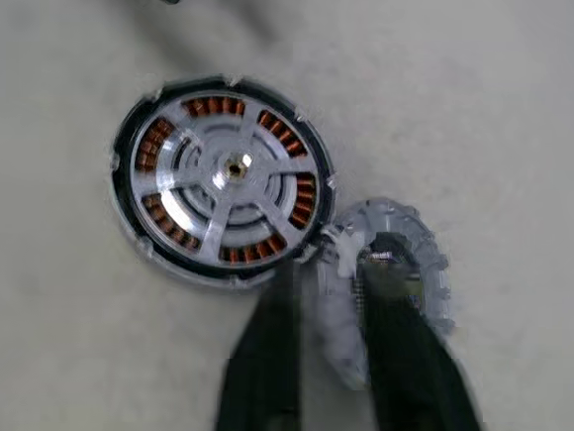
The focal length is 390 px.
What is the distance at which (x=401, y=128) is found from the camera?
223 mm

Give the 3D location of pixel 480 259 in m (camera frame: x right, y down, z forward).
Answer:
(0.107, 0.024, 0.215)

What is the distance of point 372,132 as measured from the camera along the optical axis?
0.213 m

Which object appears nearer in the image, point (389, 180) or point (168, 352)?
point (168, 352)

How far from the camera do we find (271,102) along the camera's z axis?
0.584 ft

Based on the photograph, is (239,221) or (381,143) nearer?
(239,221)

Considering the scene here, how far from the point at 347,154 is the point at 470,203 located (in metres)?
0.083

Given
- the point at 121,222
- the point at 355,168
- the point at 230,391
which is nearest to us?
the point at 230,391

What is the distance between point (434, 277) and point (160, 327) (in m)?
0.110

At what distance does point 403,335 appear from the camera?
73 millimetres

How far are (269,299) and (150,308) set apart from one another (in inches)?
3.13

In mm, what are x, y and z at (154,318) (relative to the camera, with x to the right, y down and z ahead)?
(-48, 38, 143)

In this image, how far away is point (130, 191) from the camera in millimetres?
143

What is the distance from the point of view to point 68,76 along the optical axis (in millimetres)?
158

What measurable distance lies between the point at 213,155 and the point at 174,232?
3.7 cm

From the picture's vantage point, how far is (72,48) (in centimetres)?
16.3

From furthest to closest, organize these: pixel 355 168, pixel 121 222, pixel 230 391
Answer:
pixel 355 168
pixel 121 222
pixel 230 391

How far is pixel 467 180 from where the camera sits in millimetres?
231

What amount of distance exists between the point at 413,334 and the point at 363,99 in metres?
0.171

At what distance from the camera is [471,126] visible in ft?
0.816

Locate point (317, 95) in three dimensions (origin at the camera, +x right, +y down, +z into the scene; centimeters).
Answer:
(1.6, -6.3, 20.6)

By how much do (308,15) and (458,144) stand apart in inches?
4.66
